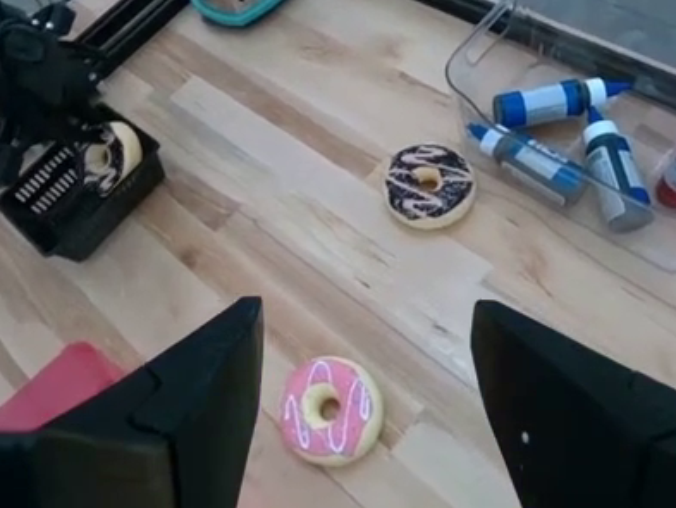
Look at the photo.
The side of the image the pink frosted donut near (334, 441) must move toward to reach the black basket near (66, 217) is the left.
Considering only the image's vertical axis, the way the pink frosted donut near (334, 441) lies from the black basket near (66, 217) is down.
